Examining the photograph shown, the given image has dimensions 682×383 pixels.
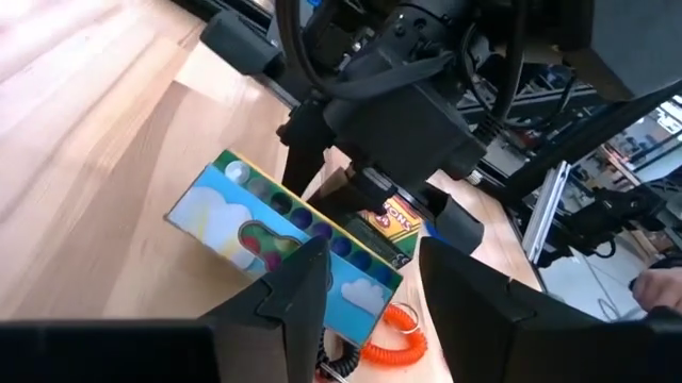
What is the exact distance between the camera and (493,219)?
1.561ft

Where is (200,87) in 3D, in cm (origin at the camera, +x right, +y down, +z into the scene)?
(-11.2, -8.4, 26.8)

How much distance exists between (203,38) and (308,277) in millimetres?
129

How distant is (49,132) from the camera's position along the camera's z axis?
175 mm

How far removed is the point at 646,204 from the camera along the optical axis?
0.570 m

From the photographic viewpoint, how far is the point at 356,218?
0.812ft

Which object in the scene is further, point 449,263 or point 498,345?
point 449,263

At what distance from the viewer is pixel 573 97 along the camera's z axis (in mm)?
417

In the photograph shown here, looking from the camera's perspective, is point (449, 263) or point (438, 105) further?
point (438, 105)

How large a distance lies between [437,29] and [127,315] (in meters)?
0.178

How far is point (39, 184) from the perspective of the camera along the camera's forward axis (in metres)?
0.158

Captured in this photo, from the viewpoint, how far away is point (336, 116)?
0.136 m

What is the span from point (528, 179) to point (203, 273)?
48.4 centimetres

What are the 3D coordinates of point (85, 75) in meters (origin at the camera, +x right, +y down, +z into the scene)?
(-0.159, -0.074, 0.210)

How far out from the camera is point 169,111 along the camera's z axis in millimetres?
234

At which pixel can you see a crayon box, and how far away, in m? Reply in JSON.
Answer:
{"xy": [279, 222], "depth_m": 0.118}

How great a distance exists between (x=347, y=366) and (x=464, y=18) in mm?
178

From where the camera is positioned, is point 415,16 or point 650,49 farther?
point 415,16
